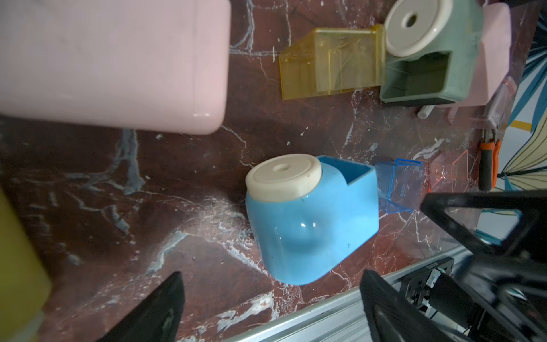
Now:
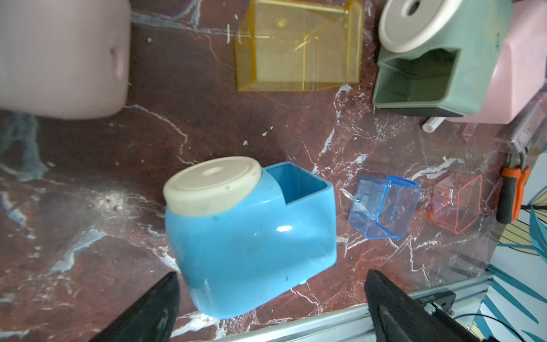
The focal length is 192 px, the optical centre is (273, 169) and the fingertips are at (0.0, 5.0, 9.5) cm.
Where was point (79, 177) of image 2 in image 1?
[168, 186]
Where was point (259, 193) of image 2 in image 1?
[328, 177]
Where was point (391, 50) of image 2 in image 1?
[396, 54]
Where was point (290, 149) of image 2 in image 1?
[321, 144]
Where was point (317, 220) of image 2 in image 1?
[366, 196]
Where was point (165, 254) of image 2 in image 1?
[232, 246]
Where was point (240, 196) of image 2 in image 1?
[316, 182]
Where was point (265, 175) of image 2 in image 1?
[324, 165]
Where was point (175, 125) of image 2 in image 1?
[237, 134]
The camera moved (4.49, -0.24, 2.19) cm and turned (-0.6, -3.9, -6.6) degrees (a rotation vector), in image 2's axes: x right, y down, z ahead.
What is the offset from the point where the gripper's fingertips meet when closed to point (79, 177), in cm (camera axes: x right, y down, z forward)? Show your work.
Match in image 1: (168, 186)
Lens distortion: small
With the camera's turn undone = (168, 186) rotated by (0.6, 3.9, 6.6) degrees = (183, 172)
Shift in x = 183 − 79 = 104 px
Pixels from centre = 183 − 273 = -90 px
Depth = (focal length × move right − pixels from centre × move ahead) / shift = (192 × 4.49 − (-90) × 2.19) / 104 = (862.08 − (-197.1)) / 104 = 1059.18 / 104 = 10.2 cm
Right of the camera = (x − centre x) × depth / focal length = (79 − 273) × 10.2 / 192 = -10.3 cm
Down from the camera = (y − centre y) × depth / focal length = (177 − 169) × 10.2 / 192 = 0.4 cm
Offset = (right, down, depth) − fingertips = (-10.3, 0.4, 10.2) − (0.0, 5.0, 9.5) = (-10.3, -4.6, 0.7) cm
If I closed now, would that point be between the fingertips? no
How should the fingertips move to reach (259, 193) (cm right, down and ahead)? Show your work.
Match in image 1: (328, 177)
Lens distortion: small
With the camera's turn undone = (328, 177) rotated by (0.6, 3.9, 6.6) degrees = (341, 182)
Shift in x = 341 − 259 = 82 px
Pixels from centre = 341 − 273 = 68 px
Depth = (focal length × move right − pixels from centre × move ahead) / shift = (192 × 4.49 − 68 × 2.19) / 82 = (862.08 − 148.92) / 82 = 713.16 / 82 = 8.7 cm
Right of the camera = (x − centre x) × depth / focal length = (259 − 273) × 8.7 / 192 = -0.6 cm
Down from the camera = (y − centre y) × depth / focal length = (193 − 169) × 8.7 / 192 = 1.1 cm
Offset = (right, down, depth) − fingertips = (-0.6, 1.1, 8.7) − (0.0, 5.0, 9.5) = (-0.6, -3.9, -0.8) cm
If I closed now, would that point be between the fingertips? no
